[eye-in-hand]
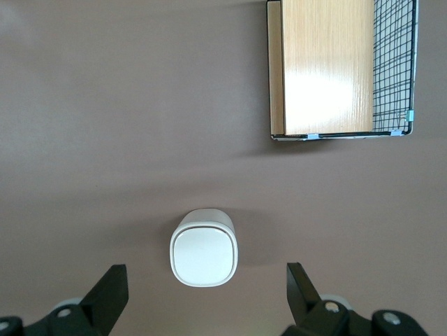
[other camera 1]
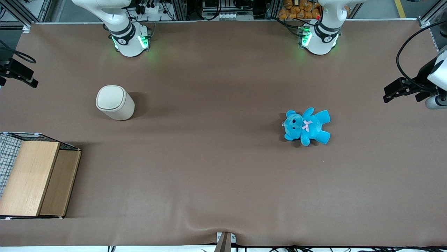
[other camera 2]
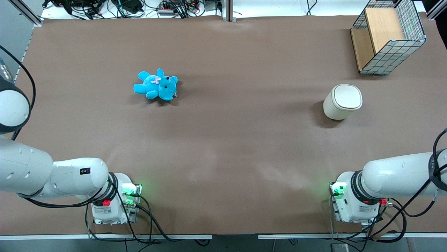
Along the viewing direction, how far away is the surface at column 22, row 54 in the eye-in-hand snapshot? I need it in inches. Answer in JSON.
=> {"result_in": 24.1}
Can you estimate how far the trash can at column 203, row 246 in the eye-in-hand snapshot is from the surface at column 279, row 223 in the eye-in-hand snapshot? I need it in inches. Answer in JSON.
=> {"result_in": 8.7}
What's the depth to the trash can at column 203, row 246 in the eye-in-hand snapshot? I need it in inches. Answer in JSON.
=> {"result_in": 20.6}
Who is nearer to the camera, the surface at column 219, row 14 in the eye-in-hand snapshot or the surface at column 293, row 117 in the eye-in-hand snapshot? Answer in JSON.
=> {"result": "surface at column 293, row 117 in the eye-in-hand snapshot"}
